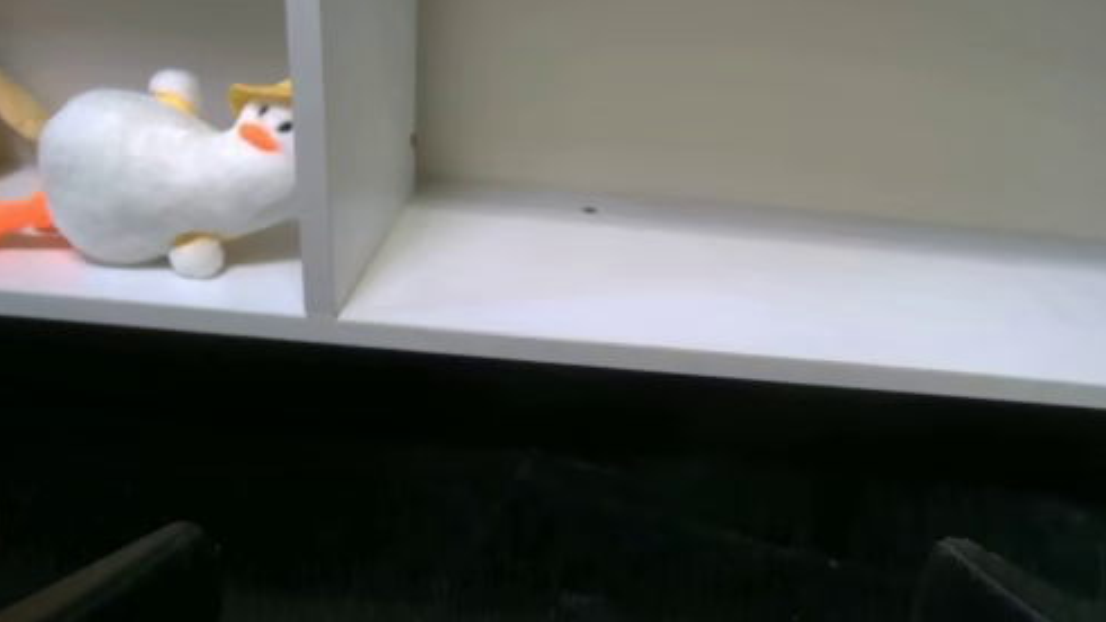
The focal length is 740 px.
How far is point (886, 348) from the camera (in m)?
0.332
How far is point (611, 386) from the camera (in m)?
0.450
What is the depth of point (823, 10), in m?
0.432
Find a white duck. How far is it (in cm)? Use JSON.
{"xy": [163, 185], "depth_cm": 30.2}
